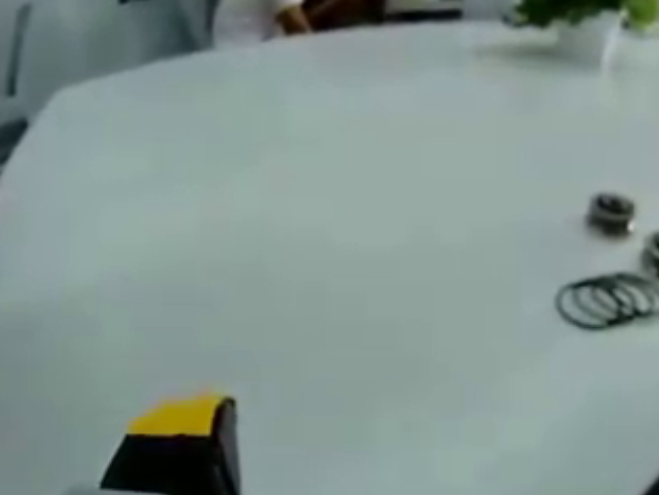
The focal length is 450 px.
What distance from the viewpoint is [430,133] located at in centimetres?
49.3

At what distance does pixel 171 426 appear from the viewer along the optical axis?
0.098 m

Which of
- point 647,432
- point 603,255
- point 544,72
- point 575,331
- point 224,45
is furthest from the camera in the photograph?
point 224,45

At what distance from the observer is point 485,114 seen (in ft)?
1.757

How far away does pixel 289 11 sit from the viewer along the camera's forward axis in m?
1.320

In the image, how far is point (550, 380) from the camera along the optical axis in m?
0.209

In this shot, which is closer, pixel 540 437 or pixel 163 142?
pixel 540 437

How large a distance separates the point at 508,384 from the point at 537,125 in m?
0.395

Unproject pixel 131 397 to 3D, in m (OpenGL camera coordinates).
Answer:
(-0.122, -0.087, -0.236)

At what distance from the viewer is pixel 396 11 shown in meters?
2.355

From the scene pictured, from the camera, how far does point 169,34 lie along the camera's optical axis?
5.661 ft

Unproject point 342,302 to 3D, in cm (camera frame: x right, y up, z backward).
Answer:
(0.7, -3.4, -28.4)

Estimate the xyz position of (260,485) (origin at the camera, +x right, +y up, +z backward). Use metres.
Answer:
(-0.041, -0.110, -0.190)

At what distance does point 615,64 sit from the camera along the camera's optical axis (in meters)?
0.781

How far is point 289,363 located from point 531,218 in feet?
0.730

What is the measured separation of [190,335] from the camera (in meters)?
0.272

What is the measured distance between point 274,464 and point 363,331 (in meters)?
0.097

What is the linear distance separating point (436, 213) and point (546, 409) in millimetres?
193

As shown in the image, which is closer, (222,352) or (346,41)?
(222,352)

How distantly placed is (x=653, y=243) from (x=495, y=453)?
0.193m

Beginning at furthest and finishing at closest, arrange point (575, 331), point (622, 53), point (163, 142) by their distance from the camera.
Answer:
point (622, 53) → point (163, 142) → point (575, 331)

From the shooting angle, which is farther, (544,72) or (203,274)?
(544,72)

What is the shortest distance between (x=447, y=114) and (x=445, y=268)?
31.5cm
